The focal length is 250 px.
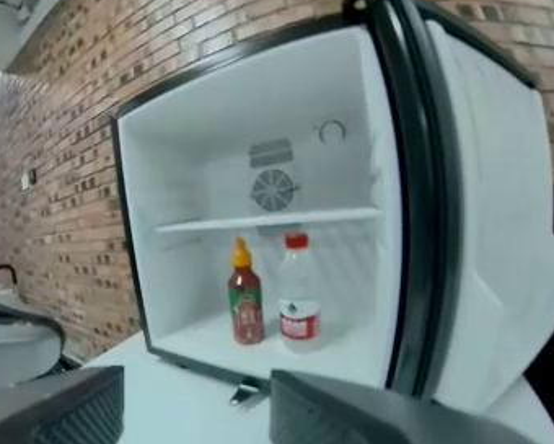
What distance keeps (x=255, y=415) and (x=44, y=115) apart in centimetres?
171.1

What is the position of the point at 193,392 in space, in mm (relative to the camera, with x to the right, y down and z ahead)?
(-120, 277, 326)

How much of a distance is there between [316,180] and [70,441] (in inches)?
18.78

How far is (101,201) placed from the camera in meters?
0.893

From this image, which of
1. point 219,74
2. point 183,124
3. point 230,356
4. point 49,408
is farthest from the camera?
point 183,124

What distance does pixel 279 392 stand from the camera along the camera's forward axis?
0.318ft

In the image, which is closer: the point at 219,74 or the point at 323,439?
the point at 323,439

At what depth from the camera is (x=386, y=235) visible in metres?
0.276

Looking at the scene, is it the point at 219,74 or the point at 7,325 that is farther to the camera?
the point at 219,74

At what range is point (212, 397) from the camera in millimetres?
319

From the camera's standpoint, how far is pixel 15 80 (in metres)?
1.045

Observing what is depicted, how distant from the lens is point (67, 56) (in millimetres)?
859

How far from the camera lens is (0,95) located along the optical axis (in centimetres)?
114.5

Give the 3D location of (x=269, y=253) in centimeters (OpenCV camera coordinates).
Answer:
(-1.4, 6.5, 51.7)

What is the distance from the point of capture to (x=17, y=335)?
0.058 m

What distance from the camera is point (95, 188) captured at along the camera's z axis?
894mm

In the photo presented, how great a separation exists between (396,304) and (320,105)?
32.8 centimetres

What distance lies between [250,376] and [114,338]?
1.102 metres

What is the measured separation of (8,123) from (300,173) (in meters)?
2.244

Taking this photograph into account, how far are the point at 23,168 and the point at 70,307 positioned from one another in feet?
3.452

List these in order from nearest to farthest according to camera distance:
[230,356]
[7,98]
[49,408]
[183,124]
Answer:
[49,408] < [230,356] < [183,124] < [7,98]

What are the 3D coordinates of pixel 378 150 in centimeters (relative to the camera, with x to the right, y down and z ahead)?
(11.5, -7.8, 28.1)

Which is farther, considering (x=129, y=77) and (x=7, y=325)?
(x=129, y=77)
